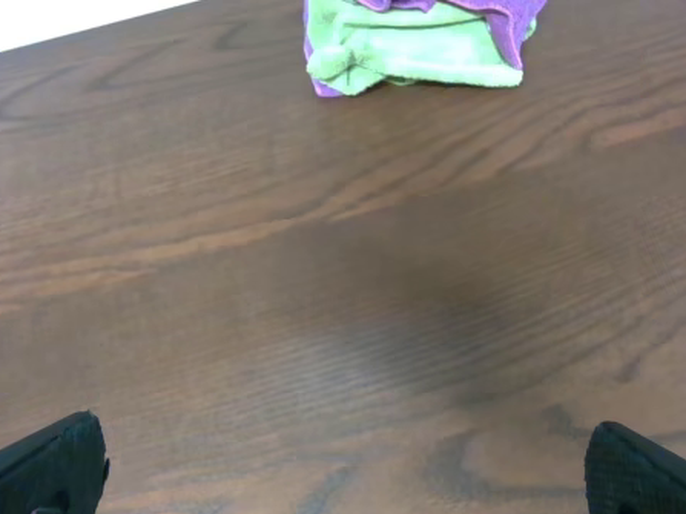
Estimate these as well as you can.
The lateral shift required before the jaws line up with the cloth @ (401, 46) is 5 centimeters to the right.
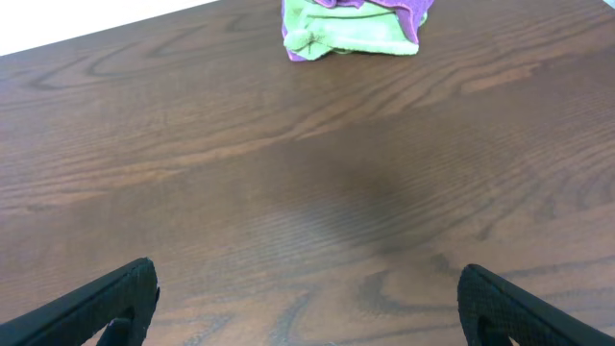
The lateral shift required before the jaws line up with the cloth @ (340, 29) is 4 centimeters to the right.
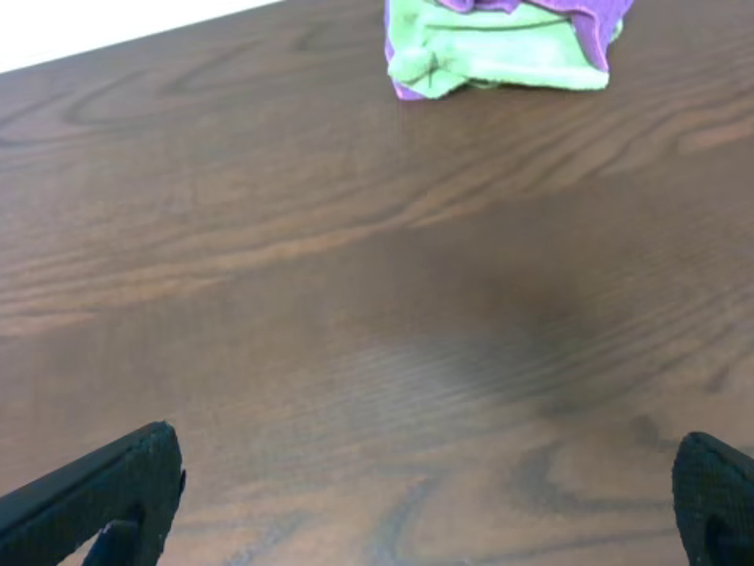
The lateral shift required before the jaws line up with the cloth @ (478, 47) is 4 centimeters to the right.
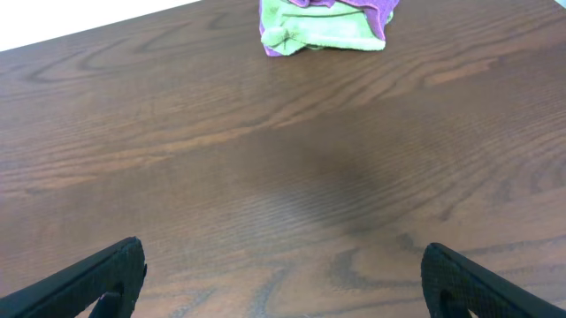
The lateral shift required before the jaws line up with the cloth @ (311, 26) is 4 centimeters to the right.
